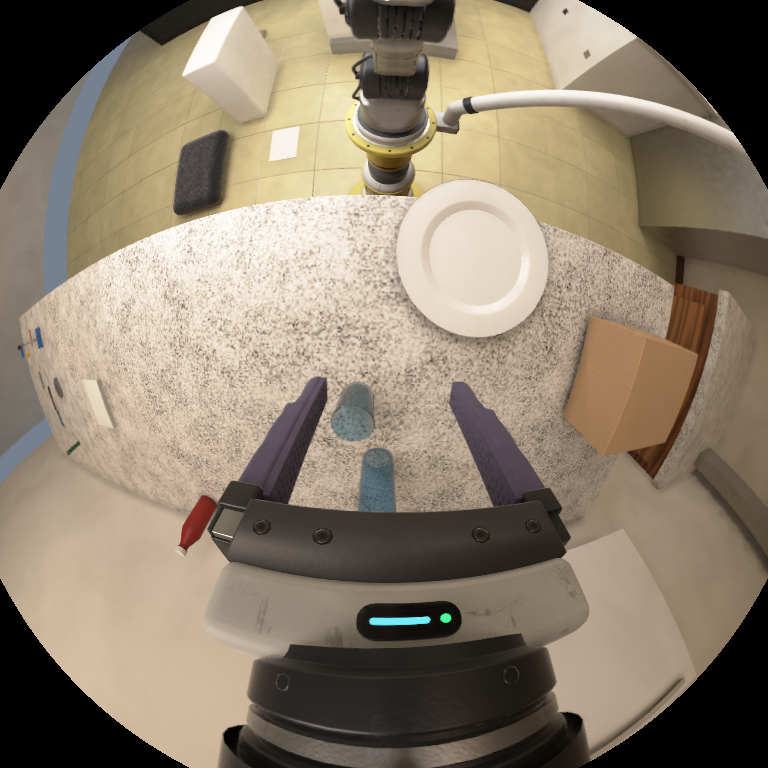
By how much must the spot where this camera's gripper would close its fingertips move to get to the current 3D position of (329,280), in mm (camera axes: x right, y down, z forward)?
(-95, -178, 237)

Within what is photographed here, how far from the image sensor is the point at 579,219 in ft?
3.421

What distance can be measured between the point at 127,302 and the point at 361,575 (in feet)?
2.477

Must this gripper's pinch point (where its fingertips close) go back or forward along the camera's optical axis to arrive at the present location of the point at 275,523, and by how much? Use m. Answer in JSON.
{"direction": "back", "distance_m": 0.116}

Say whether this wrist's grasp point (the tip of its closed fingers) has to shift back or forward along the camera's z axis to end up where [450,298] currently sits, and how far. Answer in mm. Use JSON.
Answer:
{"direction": "forward", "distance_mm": 243}

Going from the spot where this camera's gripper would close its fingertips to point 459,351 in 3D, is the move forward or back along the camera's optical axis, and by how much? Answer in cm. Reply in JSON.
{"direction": "forward", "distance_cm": 29.0}

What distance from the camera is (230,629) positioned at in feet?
0.084

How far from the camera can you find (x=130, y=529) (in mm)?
538

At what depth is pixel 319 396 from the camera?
0.473ft

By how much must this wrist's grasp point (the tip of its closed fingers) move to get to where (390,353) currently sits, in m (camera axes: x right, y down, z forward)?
(0.008, -0.059, 0.291)

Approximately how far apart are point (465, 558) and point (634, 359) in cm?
48.8

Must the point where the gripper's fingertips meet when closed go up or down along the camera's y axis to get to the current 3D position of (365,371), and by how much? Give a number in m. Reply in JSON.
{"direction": "up", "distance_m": 0.027}

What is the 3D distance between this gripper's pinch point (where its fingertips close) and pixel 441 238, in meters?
0.329

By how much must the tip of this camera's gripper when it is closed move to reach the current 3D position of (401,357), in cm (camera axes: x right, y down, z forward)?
(2.8, -5.2, 29.4)

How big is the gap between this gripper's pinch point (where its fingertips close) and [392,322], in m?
0.290

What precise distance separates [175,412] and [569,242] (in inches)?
38.42

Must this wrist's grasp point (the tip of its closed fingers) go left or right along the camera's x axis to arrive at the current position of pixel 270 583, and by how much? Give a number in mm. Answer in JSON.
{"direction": "left", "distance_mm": 26}

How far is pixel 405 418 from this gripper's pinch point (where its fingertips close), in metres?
0.355

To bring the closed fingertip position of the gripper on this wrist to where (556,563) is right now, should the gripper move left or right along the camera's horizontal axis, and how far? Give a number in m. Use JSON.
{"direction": "right", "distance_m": 0.036}

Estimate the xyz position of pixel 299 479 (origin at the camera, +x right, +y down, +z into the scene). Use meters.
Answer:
(-0.209, 0.236, 0.589)
